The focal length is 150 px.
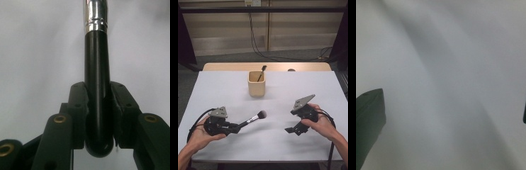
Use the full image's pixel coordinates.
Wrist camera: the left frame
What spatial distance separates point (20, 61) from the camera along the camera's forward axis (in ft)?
0.528

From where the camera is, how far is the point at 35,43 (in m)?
0.176

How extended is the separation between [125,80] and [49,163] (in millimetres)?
144

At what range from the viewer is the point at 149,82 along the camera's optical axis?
0.597 ft

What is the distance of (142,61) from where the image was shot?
0.197 m

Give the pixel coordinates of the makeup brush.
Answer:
[96,88]

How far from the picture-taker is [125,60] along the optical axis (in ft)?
0.629

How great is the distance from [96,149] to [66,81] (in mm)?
90

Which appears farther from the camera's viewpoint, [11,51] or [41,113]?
[11,51]

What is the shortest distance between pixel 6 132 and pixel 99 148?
0.278ft

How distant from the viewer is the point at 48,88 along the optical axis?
0.499 ft

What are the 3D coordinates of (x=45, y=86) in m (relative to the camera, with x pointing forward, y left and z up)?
(0.153, 0.039, -0.002)

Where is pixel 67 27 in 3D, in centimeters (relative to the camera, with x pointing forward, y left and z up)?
(19.9, 2.3, 7.5)

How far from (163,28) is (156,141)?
0.768ft

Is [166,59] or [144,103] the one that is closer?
[144,103]

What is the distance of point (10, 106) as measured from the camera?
0.448 ft

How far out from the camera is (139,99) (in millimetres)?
168
